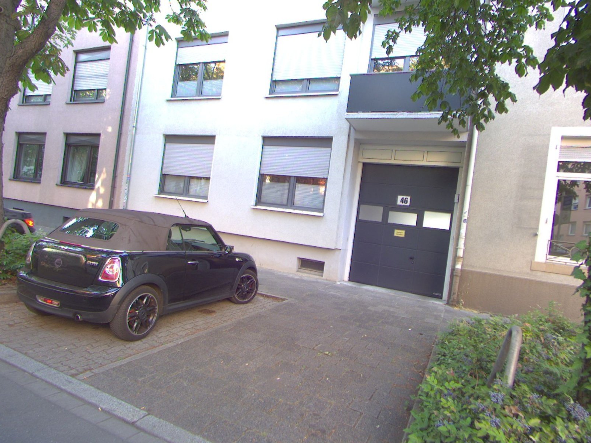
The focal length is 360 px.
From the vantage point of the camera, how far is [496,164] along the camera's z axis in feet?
25.1

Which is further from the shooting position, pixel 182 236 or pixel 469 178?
pixel 469 178

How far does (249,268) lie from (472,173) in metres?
5.10

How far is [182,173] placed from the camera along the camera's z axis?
11.5 metres

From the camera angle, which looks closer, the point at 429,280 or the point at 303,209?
the point at 429,280

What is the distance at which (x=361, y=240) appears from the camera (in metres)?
9.48

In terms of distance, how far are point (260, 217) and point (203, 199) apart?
2.16m

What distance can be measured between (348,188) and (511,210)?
358 centimetres

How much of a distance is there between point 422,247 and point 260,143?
5.08 m

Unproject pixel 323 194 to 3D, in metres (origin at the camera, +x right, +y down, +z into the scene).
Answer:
(0.74, -0.67, 9.51)

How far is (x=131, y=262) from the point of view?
4.05 metres

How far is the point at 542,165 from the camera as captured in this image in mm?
7301

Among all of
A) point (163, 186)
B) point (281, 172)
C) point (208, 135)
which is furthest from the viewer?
point (163, 186)

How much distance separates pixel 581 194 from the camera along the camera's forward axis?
13.3m

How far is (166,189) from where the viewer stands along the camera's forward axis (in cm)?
1190

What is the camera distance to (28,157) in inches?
631

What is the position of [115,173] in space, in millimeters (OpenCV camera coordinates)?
(-6090, -1563, 12504)

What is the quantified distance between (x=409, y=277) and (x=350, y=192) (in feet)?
8.24

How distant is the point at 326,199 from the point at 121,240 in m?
5.78

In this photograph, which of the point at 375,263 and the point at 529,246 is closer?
the point at 529,246

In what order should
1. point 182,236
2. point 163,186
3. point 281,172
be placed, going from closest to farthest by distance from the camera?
point 182,236, point 281,172, point 163,186

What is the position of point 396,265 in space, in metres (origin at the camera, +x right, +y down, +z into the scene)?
(2.52, 1.08, 9.03)

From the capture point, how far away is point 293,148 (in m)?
9.84
